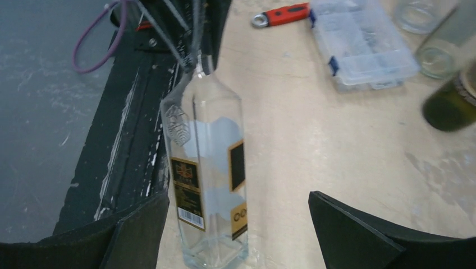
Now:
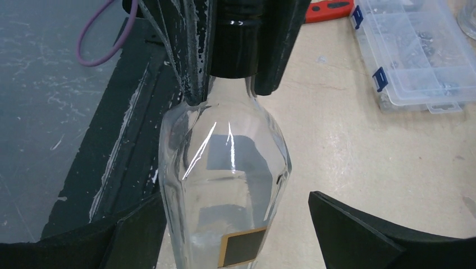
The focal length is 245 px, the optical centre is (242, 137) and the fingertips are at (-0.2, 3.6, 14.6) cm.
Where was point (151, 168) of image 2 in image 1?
[149, 154]
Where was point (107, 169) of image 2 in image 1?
[111, 157]
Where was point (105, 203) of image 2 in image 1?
[113, 185]
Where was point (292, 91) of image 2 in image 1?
[264, 82]
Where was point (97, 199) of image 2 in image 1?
[105, 182]
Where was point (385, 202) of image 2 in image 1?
[346, 162]
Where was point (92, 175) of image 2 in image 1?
[99, 163]
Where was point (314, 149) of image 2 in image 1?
[286, 126]
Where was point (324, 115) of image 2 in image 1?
[291, 99]
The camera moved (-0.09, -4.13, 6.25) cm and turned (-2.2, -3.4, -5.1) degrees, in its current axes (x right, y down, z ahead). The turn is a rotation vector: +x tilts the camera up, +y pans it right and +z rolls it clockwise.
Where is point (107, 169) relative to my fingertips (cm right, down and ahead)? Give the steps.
Match in image 1: (111, 157)
Lens distortion: small
Corrected for the turn = (111, 157) rotated by (2.2, 3.4, 5.1) degrees = (129, 136)
Parallax in y = 136 - 169 = -33 px
Pixels from centre = 136 - 137 = -1 px
Depth = (focal length × move down - pixels from centre × move ahead) / parallax = (245 × (-4.13) - (-1) × 6.25) / (-33) = (-1011.85 - (-6.25)) / (-33) = -1005.6 / (-33) = 30.5 cm
Right of the camera ≈ -17.0 cm
Down from the camera ≈ 4.0 cm
From the fingertips = (right, down, depth) - fingertips = (-17.0, 4.0, 30.5) - (-0.2, 3.6, 14.6) = (-16.8, 0.4, 15.9) cm
Between the fingers? no
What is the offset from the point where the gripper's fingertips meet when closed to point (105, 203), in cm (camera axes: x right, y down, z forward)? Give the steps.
Match in image 1: (113, 185)
Lens distortion: small
Corrected for the turn = (113, 185) rotated by (2.2, 3.4, 5.1) degrees = (129, 163)
Parallax in y = 163 - 203 = -40 px
Pixels from centre = 163 - 137 = 26 px
Depth = (focal length × move down - pixels from centre × move ahead) / parallax = (245 × (-4.13) - 26 × 6.25) / (-40) = (-1011.85 - 162.5) / (-40) = -1174.35 / (-40) = 29.4 cm
Right of the camera ≈ -16.6 cm
Down from the camera ≈ 8.0 cm
From the fingertips = (right, down, depth) - fingertips = (-16.6, 8.0, 29.4) - (-0.2, 3.6, 14.6) = (-16.4, 4.4, 14.8) cm
Between the fingers? no
